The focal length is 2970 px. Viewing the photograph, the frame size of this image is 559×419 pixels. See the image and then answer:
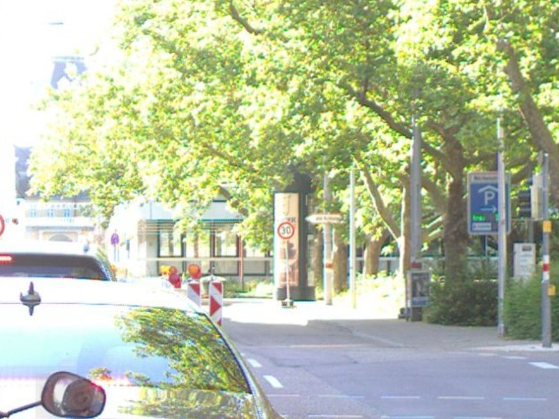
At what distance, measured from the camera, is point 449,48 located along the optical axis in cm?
5956

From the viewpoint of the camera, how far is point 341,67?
236 feet

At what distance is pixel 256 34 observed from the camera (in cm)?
7729

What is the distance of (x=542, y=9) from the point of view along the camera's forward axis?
59.1 m

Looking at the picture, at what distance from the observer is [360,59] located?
73242mm

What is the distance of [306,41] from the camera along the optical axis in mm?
72269

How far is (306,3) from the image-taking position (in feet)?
233
